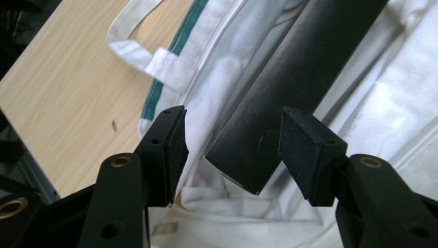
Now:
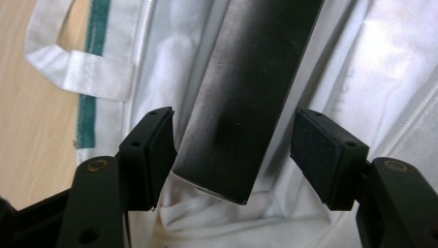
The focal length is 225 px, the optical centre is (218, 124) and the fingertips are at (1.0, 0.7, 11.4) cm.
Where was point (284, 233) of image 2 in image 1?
[281, 229]
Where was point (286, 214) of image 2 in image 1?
[285, 218]
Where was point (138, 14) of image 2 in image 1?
[211, 35]
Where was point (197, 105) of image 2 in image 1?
[238, 110]
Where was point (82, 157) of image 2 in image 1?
[142, 125]
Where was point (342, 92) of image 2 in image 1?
[350, 129]
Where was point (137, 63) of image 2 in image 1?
[199, 69]
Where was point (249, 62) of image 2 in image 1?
[286, 88]
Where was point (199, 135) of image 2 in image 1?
[234, 133]
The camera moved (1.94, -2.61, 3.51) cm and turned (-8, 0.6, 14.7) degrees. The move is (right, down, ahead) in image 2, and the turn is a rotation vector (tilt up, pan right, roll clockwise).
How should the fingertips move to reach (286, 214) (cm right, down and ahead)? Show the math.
Match in image 1: (285, 218)
Lens distortion: small
Without the rotation = (285, 218) rotated by (8, -0.6, -14.7) degrees = (297, 164)
Disparity in y = 164 - 214 = -50 px
Pixels from centre = 164 - 124 = 40 px
Depth = (focal length * move down - pixels from centre * move ahead) / disparity = (225 * (-2.61) - 40 * 3.51) / (-50) = (-587.25 - 140.4) / (-50) = -727.65 / (-50) = 14.6 cm
Right of the camera = (x - centre x) * depth / focal length = (286 - 218) * 14.6 / 225 = 4.4 cm
Down from the camera = (y - centre y) * depth / focal length = (214 - 124) * 14.6 / 225 = 5.8 cm
Offset = (right, down, depth) - fingertips = (4.4, 5.8, 14.6) - (1.0, 0.7, 11.4) = (3.4, 5.1, 3.2) cm
Would the fingertips close on that exact spot? no
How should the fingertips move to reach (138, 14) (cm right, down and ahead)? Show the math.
Match in image 1: (211, 35)
Lens distortion: small
Without the rotation = (211, 35) rotated by (8, -0.6, -14.7) degrees = (180, 2)
Disparity in x = 180 - 138 = 42 px
Pixels from centre = 180 - 218 = -38 px
Depth = (focal length * move right - pixels from centre * move ahead) / disparity = (225 * 1.94 - (-38) * 3.51) / 42 = (436.5 - (-133.38)) / 42 = 569.88 / 42 = 13.6 cm
Right of the camera = (x - centre x) * depth / focal length = (138 - 218) * 13.6 / 225 = -4.8 cm
Down from the camera = (y - centre y) * depth / focal length = (14 - 124) * 13.6 / 225 = -6.6 cm
Offset = (right, down, depth) - fingertips = (-4.8, -6.6, 13.6) - (1.0, 0.7, 11.4) = (-5.8, -7.3, 2.2) cm
Would the fingertips close on that exact spot? no
